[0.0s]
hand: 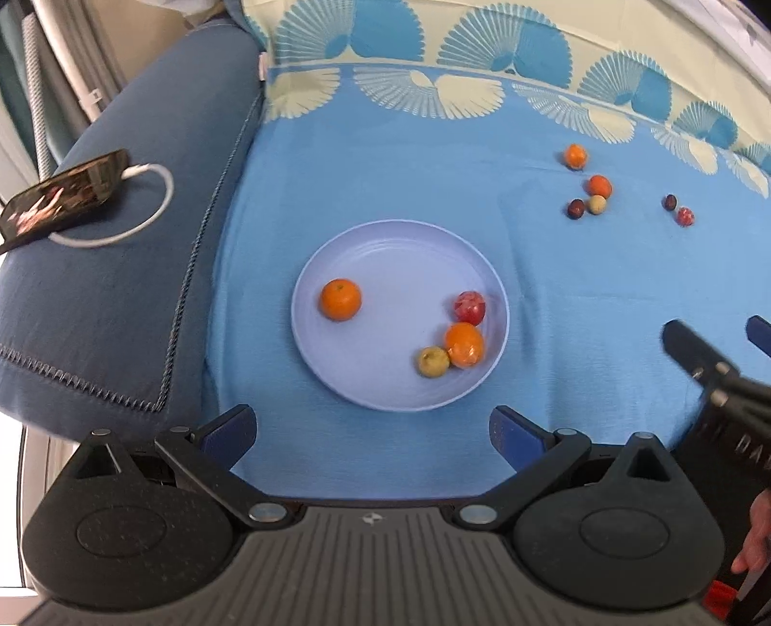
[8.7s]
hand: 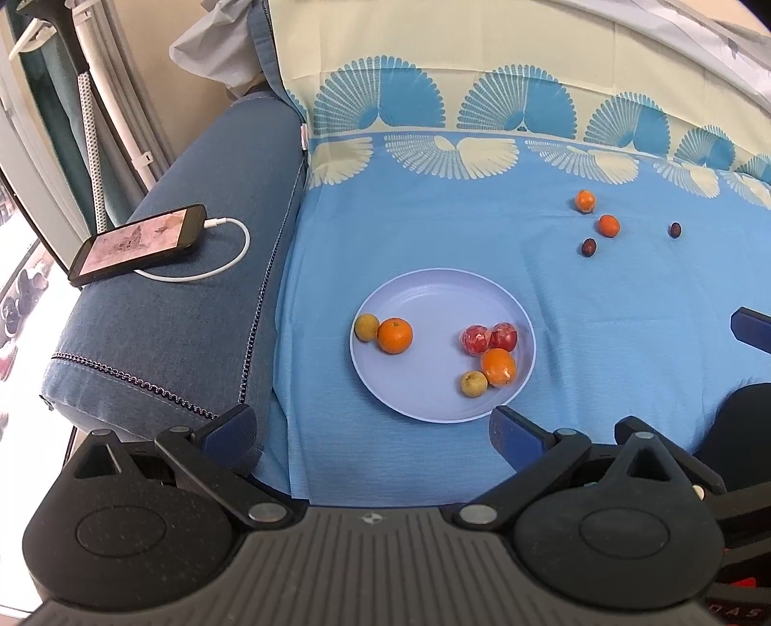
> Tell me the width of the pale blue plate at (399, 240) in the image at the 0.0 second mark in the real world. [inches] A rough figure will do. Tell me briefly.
The pale blue plate at (399, 240) in the image at the 0.0 second mark: about 8 inches.
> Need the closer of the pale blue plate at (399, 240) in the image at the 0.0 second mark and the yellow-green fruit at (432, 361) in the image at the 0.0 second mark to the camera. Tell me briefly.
The yellow-green fruit sits closer.
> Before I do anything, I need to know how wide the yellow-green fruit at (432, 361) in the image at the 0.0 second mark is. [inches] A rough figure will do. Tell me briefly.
Maybe 1 inch.
